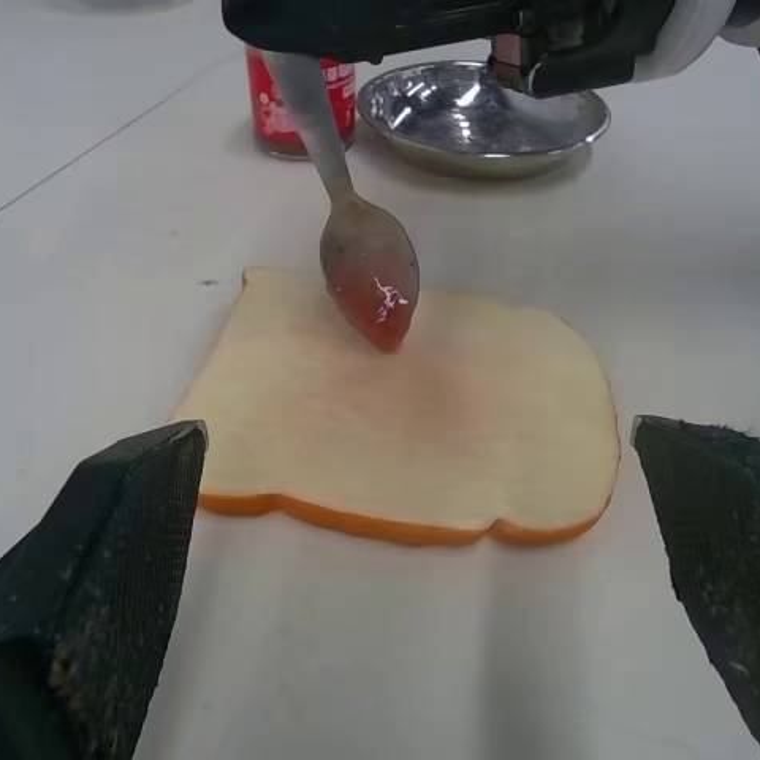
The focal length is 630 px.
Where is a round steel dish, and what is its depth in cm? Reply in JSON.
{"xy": [442, 111], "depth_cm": 38.1}
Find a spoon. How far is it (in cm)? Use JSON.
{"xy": [368, 257], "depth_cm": 20.0}
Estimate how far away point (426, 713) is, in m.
0.142
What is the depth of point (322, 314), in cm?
22.8
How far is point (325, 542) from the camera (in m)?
0.173
